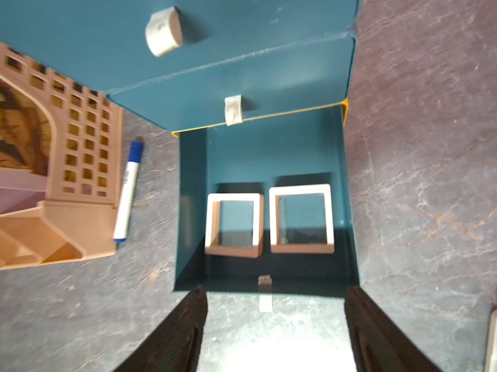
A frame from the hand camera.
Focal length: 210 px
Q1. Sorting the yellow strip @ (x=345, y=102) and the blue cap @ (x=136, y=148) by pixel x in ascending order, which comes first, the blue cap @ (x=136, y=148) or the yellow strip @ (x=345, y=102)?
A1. The blue cap.

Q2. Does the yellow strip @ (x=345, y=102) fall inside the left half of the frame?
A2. No.

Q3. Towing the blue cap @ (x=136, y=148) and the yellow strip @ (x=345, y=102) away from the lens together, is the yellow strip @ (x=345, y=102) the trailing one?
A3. Yes.

